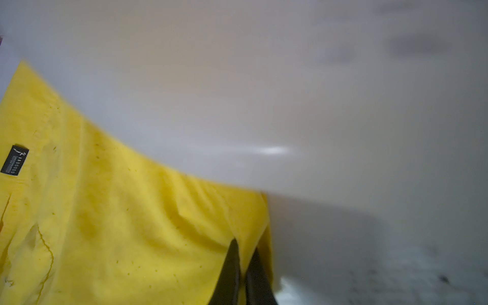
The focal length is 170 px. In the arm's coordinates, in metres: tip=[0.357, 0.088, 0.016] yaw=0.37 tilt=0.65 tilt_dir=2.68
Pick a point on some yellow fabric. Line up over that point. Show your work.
Yellow fabric: at (117, 231)
Where the gripper would land: (246, 242)
Error right in the picture ≈ -0.087 m
Error up in the picture ≈ -0.003 m
Picture right, in the arm's axes = (cos(yaw), sin(yaw)) = (cos(0.37), sin(0.37)) = (0.932, 0.362)
Picture up, in the arm's axes = (-sin(yaw), cos(yaw)) = (-0.362, 0.932)
Move = error right × picture right + error up × picture up = -0.087 × (0.932, 0.362) + (-0.003) × (-0.362, 0.932) = (-0.080, -0.034) m
New position = tip + move = (0.357, 0.088) + (-0.080, -0.034) = (0.277, 0.054) m
Distance to move = √((-0.080)² + (-0.034)²) = 0.087 m
Lined up before moving (within 0.02 m)? 0.087 ≥ 0.02, so no
